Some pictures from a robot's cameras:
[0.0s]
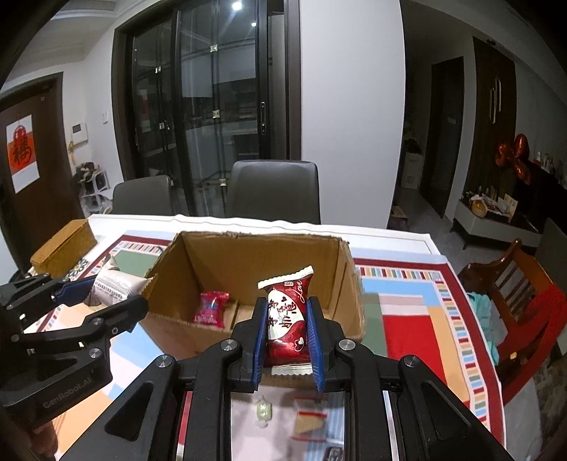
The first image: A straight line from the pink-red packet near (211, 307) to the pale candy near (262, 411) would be 173 mm long.
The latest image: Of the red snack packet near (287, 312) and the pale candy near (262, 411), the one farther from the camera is the pale candy.
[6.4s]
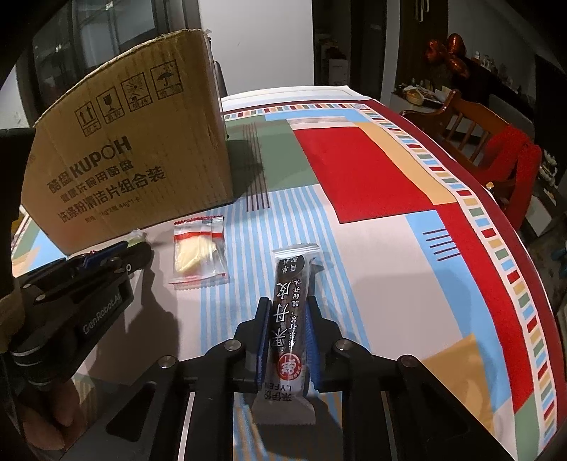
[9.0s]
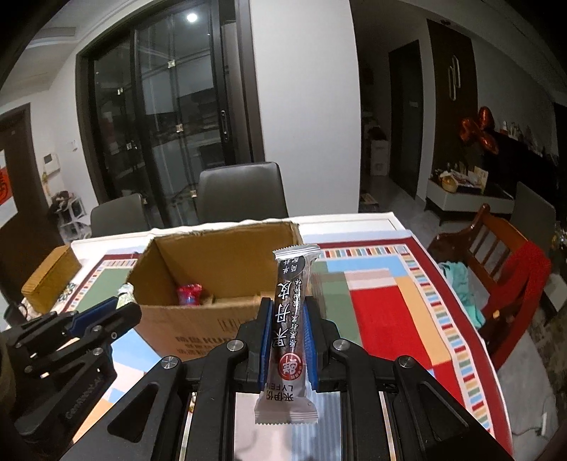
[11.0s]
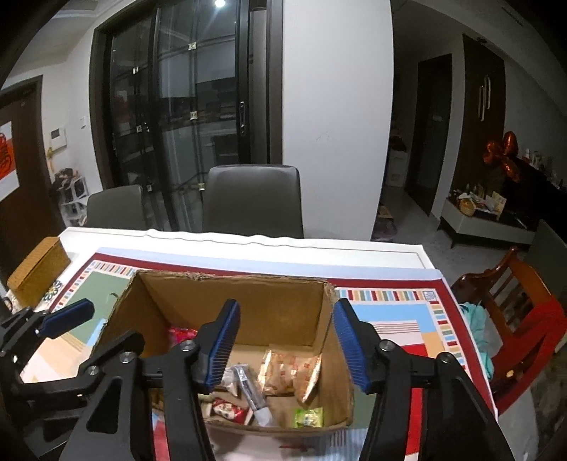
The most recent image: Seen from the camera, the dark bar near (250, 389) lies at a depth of 219 mm.
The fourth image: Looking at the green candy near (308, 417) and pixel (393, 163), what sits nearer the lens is the green candy near (308, 417).
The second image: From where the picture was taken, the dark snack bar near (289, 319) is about 104 mm away.
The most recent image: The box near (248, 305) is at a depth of 242 mm.
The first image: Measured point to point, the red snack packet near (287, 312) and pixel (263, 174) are 806 mm apart.
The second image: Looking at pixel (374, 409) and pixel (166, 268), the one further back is pixel (166, 268).
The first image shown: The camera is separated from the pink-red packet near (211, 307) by 313 mm.
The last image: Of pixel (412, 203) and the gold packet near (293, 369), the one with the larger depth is pixel (412, 203).
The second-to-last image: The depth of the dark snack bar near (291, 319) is 106 mm.
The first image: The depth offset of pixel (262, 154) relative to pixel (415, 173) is -1478 mm.
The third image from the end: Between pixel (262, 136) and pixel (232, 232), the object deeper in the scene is pixel (262, 136).
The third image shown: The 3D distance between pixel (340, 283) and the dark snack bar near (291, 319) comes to 318 mm.
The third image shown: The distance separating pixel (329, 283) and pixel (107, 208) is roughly 968 mm.
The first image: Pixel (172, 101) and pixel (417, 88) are 3344 mm apart.
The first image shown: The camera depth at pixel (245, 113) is 1199 mm.
